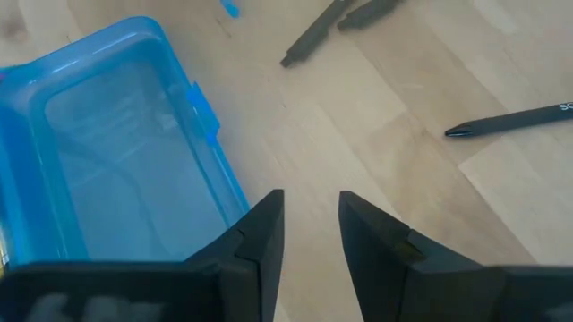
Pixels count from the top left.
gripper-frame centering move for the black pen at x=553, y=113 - 15.3 centimetres to the right and 2.2 centimetres up.
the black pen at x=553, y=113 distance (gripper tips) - 17.3 centimetres.
